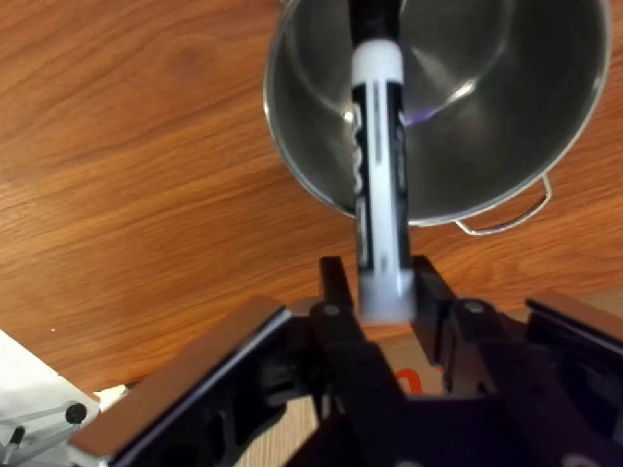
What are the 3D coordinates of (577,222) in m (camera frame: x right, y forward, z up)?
(0.137, 0.250, 0.006)

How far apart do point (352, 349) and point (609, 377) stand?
0.06 m

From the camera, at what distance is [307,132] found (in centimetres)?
18.6

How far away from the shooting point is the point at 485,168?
0.560ft

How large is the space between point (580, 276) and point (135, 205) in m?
0.25

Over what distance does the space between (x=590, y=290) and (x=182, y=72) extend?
0.26m

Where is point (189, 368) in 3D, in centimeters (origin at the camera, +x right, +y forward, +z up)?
(-2.6, 10.1, -2.9)

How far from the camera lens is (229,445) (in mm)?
100

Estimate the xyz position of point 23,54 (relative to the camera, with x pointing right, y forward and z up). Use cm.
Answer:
(-11.6, 18.9, 7.2)

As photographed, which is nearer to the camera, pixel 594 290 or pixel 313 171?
pixel 313 171

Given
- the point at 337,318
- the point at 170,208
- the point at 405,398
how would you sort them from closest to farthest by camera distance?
the point at 405,398, the point at 337,318, the point at 170,208

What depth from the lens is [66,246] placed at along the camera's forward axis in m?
0.26

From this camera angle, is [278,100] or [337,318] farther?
[278,100]

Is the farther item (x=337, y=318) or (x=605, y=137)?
(x=605, y=137)

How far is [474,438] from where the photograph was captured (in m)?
0.09

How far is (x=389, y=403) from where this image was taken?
0.09 m

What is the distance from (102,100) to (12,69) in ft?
0.12

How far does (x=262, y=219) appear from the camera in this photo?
247 millimetres

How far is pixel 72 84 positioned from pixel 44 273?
0.13 m

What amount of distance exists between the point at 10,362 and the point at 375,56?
6.025 ft

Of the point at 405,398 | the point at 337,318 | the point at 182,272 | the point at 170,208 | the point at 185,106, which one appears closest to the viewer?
the point at 405,398

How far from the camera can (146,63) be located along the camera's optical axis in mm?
192

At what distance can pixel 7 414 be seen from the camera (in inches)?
71.16
